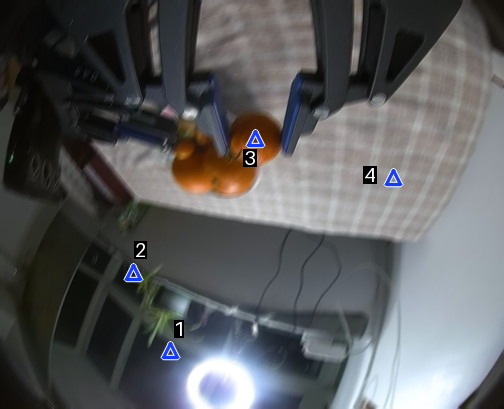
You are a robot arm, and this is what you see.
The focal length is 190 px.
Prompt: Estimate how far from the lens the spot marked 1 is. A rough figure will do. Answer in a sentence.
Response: That's 1.08 m.

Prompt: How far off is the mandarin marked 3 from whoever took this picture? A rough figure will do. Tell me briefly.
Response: Around 0.12 m.

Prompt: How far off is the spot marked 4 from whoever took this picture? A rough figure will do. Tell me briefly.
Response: Approximately 0.22 m.

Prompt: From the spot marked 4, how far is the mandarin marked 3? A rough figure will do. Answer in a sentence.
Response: It comes to 0.22 m.

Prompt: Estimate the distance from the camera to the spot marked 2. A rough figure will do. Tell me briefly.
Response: Approximately 1.61 m.

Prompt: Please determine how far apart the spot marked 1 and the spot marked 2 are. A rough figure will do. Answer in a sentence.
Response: My estimate is 0.92 m.

